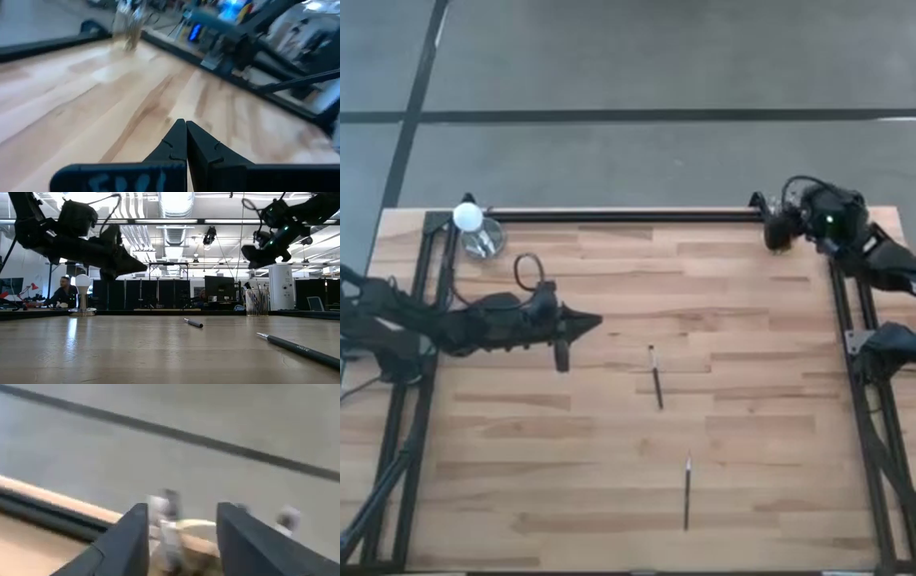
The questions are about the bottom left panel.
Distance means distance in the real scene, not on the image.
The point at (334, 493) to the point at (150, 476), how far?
0.87 meters.
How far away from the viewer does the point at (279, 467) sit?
1.59 meters.
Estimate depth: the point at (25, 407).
1.68 meters.
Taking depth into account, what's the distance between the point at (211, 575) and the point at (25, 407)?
1.77 meters.
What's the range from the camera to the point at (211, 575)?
0.17 meters.
